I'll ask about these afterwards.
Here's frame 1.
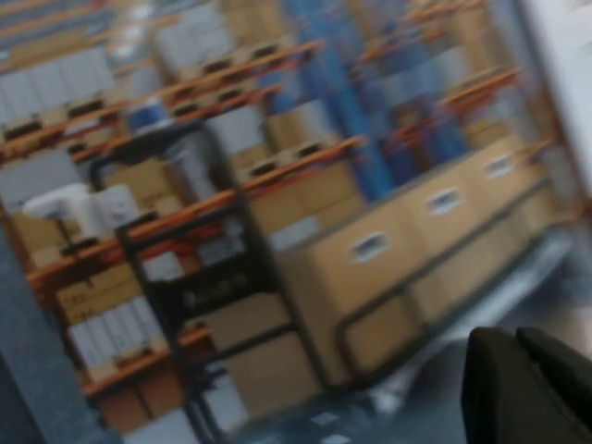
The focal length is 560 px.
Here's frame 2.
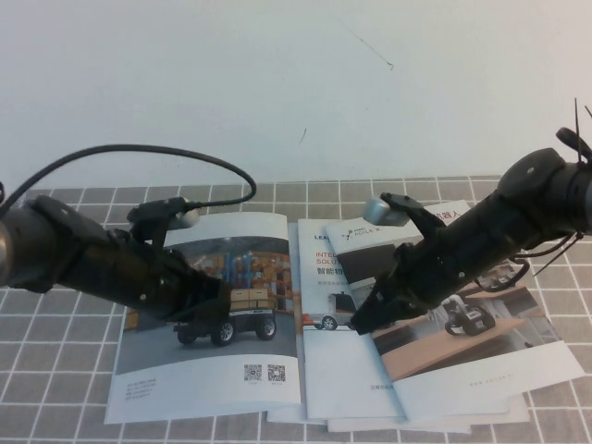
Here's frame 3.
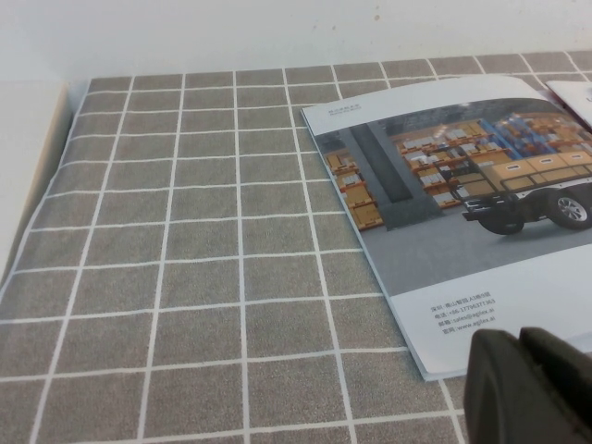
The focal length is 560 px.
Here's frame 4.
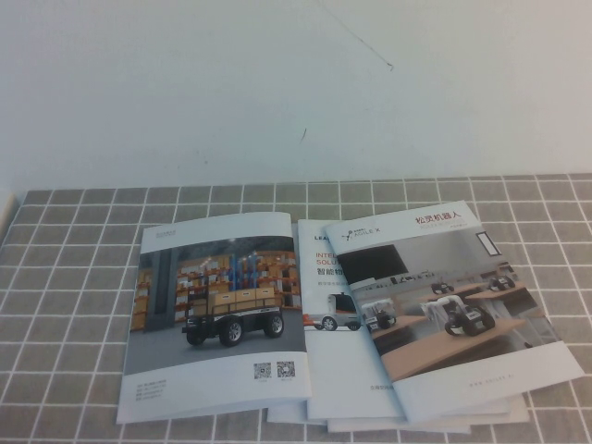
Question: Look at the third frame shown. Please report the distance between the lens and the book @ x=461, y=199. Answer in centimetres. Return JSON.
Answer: {"result_cm": 38.0}

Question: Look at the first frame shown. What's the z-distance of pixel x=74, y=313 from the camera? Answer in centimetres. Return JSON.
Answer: {"result_cm": 11.0}

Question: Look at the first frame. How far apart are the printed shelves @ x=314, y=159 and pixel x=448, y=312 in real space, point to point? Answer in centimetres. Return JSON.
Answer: {"result_cm": 5.1}

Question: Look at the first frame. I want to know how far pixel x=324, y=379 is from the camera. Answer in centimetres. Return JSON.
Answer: {"result_cm": 12.4}

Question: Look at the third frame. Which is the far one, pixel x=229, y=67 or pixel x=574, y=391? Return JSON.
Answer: {"result": "pixel x=229, y=67"}

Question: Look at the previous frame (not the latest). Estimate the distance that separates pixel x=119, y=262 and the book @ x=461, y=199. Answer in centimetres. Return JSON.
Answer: {"result_cm": 23.0}

